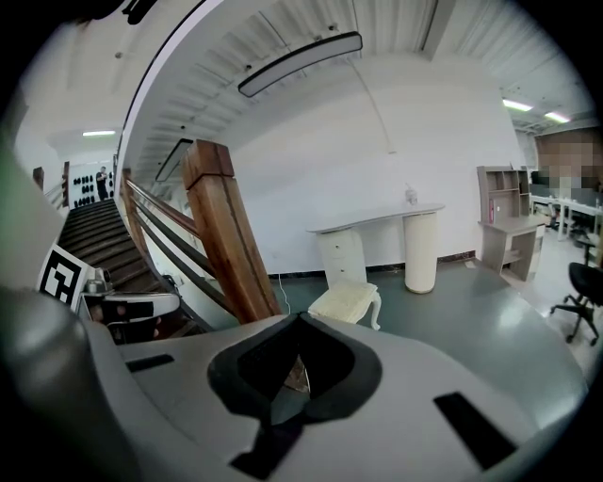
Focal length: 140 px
Which of the two, the spot at pixel (x=290, y=187) or the spot at pixel (x=274, y=271), is further from the camera? The spot at pixel (x=274, y=271).
What's the distance to the spot at pixel (x=242, y=259) from the camera position (m)? A rough figure will do. About 0.5 meters.
Report the depth value at the spot at pixel (x=250, y=128). In m, please. A rough figure will do. About 1.6 meters.
How far back from the lens is the spot at pixel (x=279, y=247) (m)? A rough figure will do. About 1.9 meters.
Range to the spot at pixel (x=237, y=304) (m)? A rough figure will do. About 0.5 meters.
